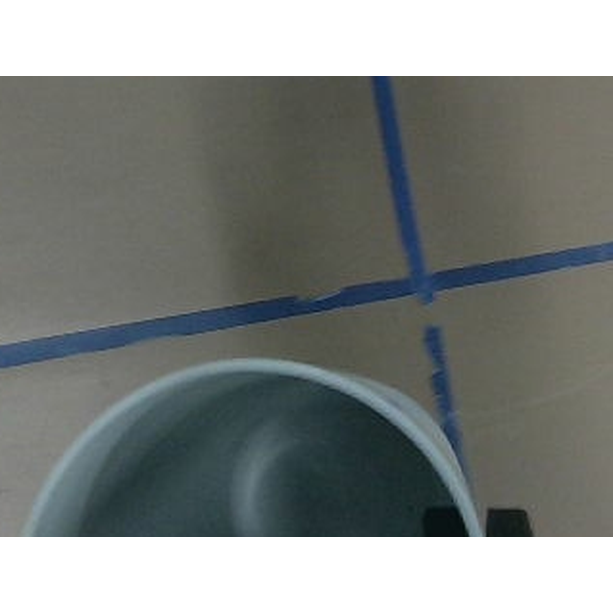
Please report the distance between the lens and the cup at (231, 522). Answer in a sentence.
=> Looking through the camera, the cup at (231, 522) is about 0.213 m away.
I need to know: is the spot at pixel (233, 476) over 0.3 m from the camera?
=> no
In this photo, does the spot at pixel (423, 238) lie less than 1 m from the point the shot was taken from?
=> yes
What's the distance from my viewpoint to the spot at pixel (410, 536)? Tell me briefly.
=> The spot at pixel (410, 536) sits 0.223 m from the camera.
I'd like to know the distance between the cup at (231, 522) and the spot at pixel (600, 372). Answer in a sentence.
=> The real-world distance between the cup at (231, 522) and the spot at pixel (600, 372) is approximately 0.313 m.
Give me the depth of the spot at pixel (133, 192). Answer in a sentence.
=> Relative to the camera, the spot at pixel (133, 192) sits at a depth of 0.422 m.
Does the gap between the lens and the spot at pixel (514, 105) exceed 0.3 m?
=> yes
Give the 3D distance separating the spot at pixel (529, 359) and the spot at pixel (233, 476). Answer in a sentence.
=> The direct distance between the spot at pixel (529, 359) and the spot at pixel (233, 476) works out to 0.283 m.
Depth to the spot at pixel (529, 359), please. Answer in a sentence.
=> The camera is separated from the spot at pixel (529, 359) by 0.463 m.
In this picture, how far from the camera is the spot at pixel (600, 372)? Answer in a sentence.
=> The estimated depth of the spot at pixel (600, 372) from the camera is 0.472 m.
